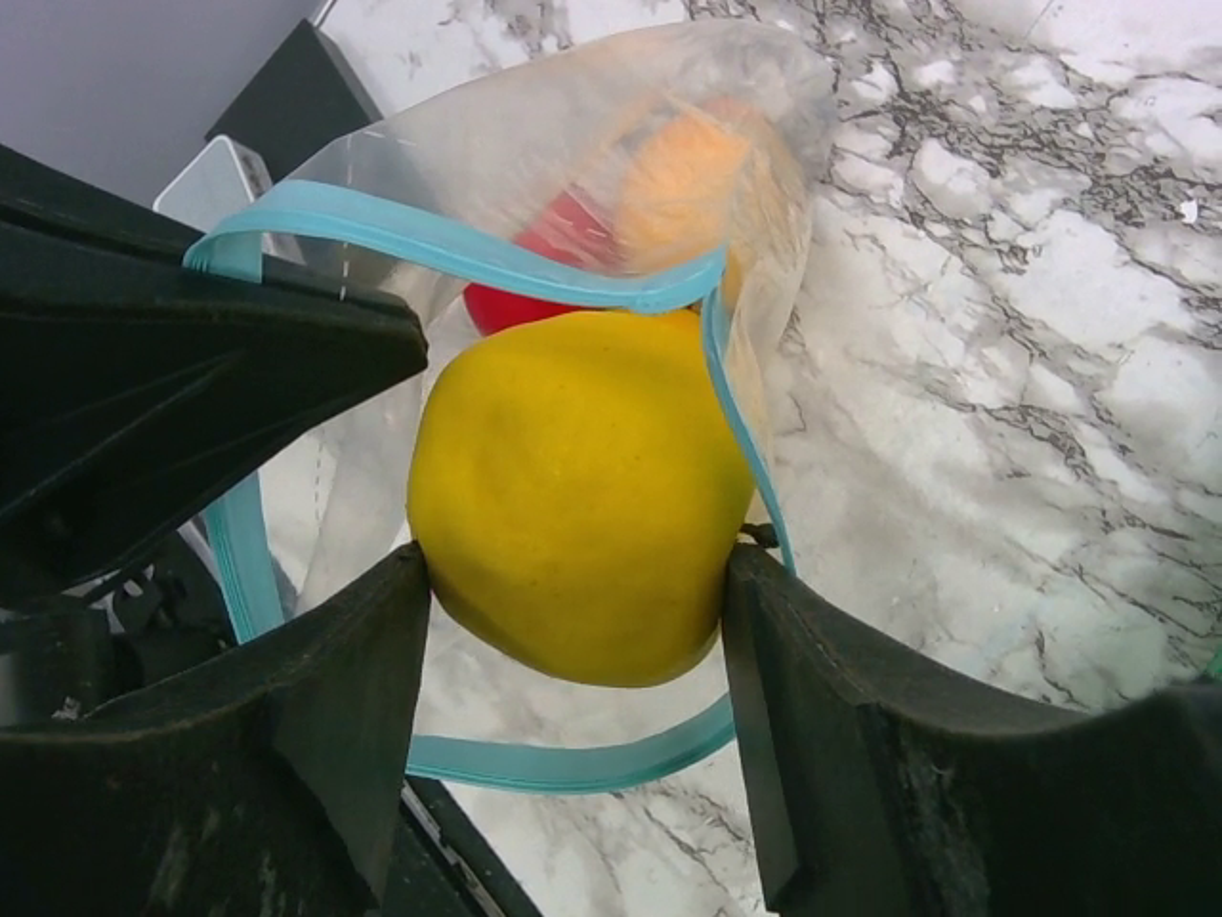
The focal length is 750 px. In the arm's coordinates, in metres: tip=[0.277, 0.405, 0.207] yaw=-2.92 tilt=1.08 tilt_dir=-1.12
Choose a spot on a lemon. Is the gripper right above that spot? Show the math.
Lemon: pixel (579, 488)
Where the gripper would land: (587, 562)
Gap right in the picture ≈ 0.009 m
Gap up in the picture ≈ 0.012 m
Picture right, in the arm's axes = (cos(yaw), sin(yaw)) = (cos(-2.92), sin(-2.92)) = (-0.976, -0.220)
Picture up, in the arm's axes = (-sin(yaw), cos(yaw)) = (0.220, -0.976)
Move = gap right · picture right + gap up · picture up = 0.009 · (-0.976, -0.220) + 0.012 · (0.220, -0.976) = (-0.006, -0.014) m
Goal = tip + move = (0.277, 0.405) + (-0.006, -0.014) = (0.271, 0.391) m
Distance to move = √((-0.006)² + (-0.014)²) = 0.015 m
Lined up (within 0.02 m)? 0.015 < 0.02, so yes
